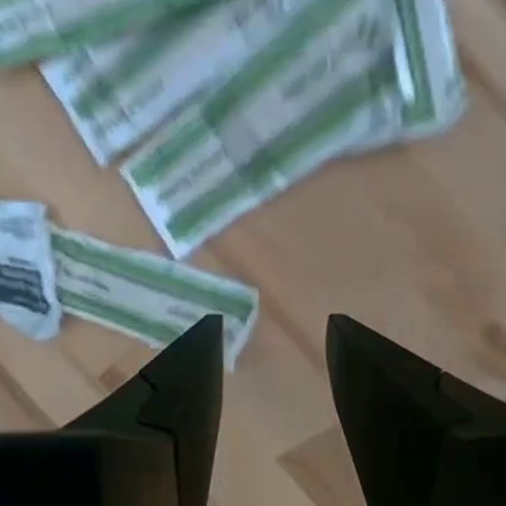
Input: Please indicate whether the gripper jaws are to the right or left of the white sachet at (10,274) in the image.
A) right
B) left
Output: A) right
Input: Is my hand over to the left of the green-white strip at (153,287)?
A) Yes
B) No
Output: B) No
